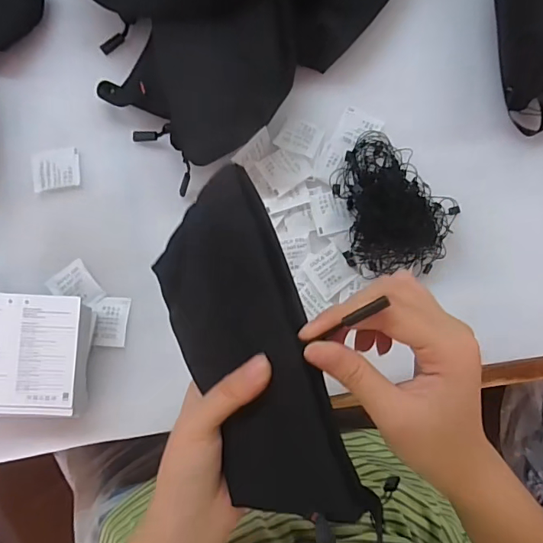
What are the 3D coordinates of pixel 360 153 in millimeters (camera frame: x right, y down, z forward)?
(85, -108, 435)

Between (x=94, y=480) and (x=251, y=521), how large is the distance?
0.839ft

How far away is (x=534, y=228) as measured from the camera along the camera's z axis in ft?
1.424

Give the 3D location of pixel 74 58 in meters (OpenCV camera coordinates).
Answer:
(-0.179, -0.194, 0.461)

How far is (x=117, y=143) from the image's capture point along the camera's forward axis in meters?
0.449

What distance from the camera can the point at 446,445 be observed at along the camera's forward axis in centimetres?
23.0

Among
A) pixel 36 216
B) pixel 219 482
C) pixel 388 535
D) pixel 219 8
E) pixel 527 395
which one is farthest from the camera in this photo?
pixel 527 395

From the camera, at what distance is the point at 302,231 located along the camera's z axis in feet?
1.415

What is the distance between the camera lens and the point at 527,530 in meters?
0.254

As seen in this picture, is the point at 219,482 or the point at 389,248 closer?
the point at 219,482

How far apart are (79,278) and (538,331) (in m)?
0.423

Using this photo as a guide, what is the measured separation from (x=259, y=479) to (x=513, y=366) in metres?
0.285

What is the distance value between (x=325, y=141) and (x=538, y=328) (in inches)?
10.54

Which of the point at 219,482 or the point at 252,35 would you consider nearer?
the point at 219,482

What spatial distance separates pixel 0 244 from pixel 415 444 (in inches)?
15.66

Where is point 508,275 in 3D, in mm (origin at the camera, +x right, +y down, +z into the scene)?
(230, 5, 432)

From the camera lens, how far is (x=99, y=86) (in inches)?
17.61

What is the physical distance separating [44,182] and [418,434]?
38.4 centimetres

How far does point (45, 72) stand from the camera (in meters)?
0.457

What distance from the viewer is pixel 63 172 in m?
0.442

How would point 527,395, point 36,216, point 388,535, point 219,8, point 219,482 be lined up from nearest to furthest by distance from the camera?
point 219,482
point 388,535
point 219,8
point 36,216
point 527,395

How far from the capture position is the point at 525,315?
422 millimetres

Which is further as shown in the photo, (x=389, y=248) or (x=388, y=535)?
(x=389, y=248)
